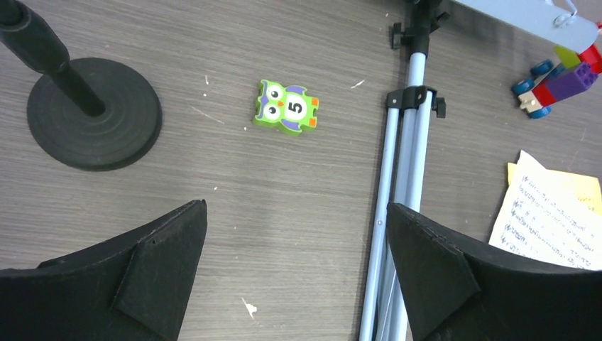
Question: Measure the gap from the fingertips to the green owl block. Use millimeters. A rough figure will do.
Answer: 208 millimeters

